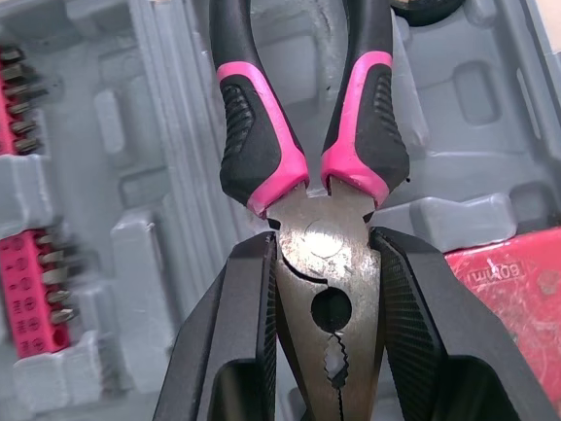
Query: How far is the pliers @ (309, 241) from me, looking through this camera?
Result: 88mm
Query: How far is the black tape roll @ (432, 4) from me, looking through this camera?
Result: 134mm
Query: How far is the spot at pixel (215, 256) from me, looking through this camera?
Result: 134mm
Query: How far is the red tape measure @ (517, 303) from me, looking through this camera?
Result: 122mm
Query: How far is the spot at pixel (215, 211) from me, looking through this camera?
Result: 136mm
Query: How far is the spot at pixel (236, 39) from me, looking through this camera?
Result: 103mm
